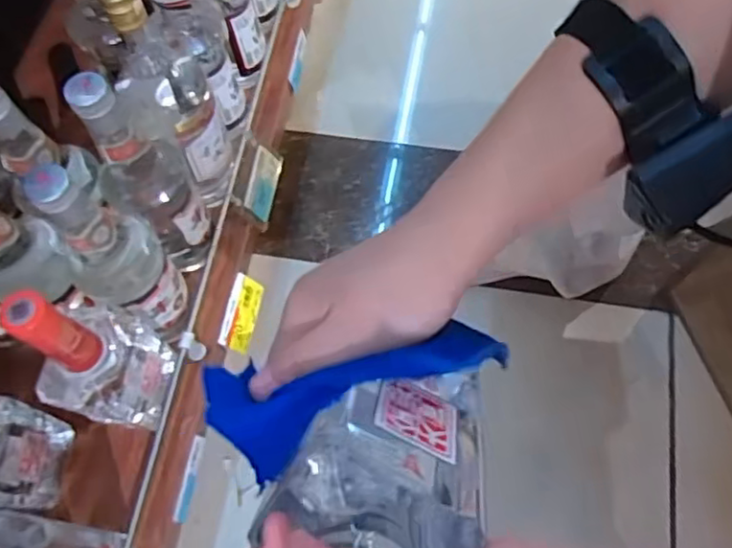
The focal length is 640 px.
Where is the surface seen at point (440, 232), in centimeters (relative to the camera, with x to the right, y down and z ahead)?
(3.4, -1.9, 29.3)

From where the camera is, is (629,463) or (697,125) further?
(629,463)

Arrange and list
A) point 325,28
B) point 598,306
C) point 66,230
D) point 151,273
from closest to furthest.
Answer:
point 66,230 < point 151,273 < point 598,306 < point 325,28

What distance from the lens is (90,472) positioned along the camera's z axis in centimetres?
63.0

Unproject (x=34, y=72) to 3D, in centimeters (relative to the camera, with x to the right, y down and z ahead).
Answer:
(-43.4, -26.5, 84.5)

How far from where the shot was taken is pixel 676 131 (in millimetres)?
286

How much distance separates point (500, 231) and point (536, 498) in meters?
0.517

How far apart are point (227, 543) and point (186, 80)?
0.524 metres

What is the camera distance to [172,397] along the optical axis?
0.640 metres

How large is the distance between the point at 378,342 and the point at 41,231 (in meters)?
0.396

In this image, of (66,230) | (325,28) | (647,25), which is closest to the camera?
(647,25)

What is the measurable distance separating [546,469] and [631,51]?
0.568 metres

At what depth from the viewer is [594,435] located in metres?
0.759

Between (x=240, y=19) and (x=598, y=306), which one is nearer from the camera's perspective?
(x=240, y=19)

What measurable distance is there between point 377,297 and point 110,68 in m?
0.562

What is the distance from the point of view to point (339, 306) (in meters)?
0.288

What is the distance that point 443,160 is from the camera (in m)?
0.919

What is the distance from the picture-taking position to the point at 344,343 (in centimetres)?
27.7

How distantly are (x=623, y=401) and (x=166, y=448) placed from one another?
0.526 m

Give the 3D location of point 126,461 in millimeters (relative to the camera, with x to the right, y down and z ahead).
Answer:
(-238, 186, 641)

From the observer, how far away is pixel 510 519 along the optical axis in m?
0.701

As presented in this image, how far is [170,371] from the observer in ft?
2.123
